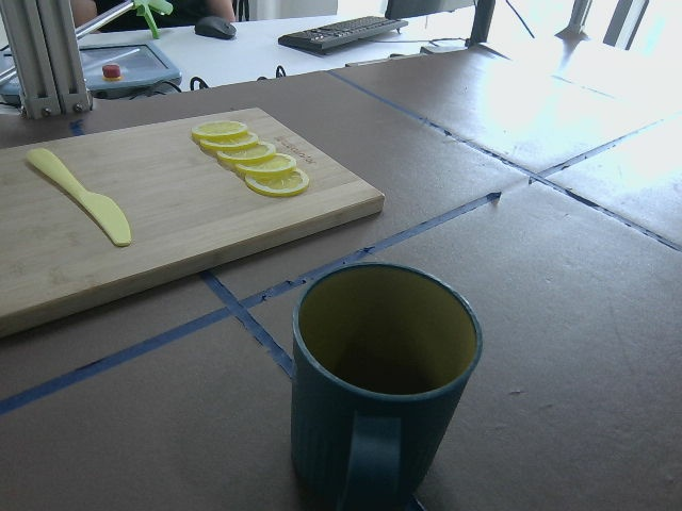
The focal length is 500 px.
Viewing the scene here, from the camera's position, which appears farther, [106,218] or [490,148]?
[490,148]

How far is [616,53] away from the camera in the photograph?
1.177 metres

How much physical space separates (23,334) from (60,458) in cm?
9.8

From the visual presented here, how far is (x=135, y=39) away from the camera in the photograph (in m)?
1.178

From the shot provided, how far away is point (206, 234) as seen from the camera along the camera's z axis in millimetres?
385

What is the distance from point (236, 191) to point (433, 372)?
0.867 ft

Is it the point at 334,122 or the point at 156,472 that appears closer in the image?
the point at 156,472

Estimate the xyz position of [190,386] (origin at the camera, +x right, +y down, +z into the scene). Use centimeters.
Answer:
(-8.8, 7.5, 28.9)

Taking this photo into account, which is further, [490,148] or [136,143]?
[490,148]

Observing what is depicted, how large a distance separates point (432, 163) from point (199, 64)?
745 mm

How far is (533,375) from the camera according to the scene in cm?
32.5

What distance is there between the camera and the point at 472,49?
1052 mm

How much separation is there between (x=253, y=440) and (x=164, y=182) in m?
0.265

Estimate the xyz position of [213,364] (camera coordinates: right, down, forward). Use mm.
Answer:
(-78, 65, 304)

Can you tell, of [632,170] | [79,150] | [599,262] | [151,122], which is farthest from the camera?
[632,170]

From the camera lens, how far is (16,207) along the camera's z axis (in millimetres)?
388

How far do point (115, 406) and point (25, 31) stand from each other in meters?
0.439

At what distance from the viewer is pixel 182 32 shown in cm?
131.4

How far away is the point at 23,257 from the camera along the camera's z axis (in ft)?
1.123

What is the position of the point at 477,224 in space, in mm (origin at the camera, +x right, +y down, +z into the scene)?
(130, -33, 473)

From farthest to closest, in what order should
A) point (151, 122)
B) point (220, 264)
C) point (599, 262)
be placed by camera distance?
point (151, 122) → point (599, 262) → point (220, 264)

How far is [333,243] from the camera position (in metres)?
0.422

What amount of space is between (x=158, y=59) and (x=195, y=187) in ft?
2.317
